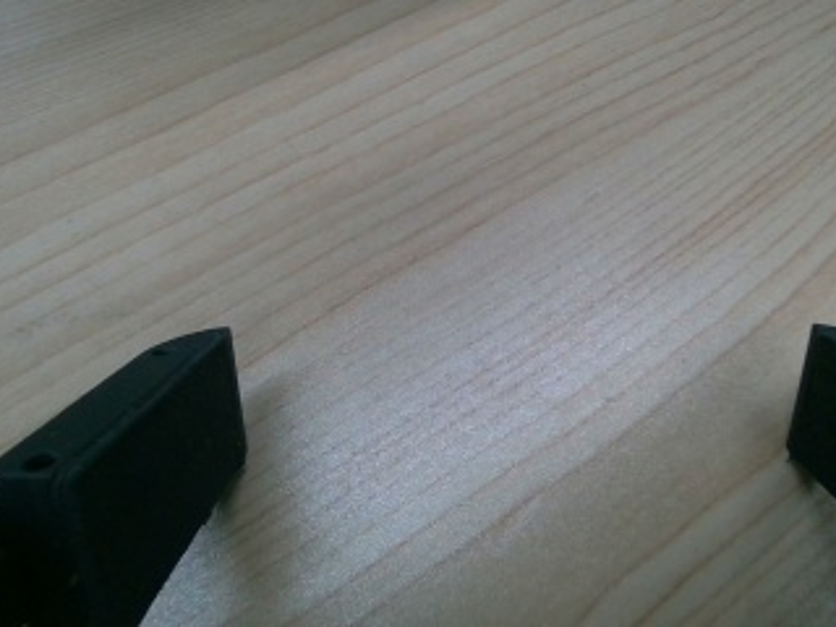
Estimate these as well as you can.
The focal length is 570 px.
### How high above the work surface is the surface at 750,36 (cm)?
0.0

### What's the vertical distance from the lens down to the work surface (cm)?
11.8

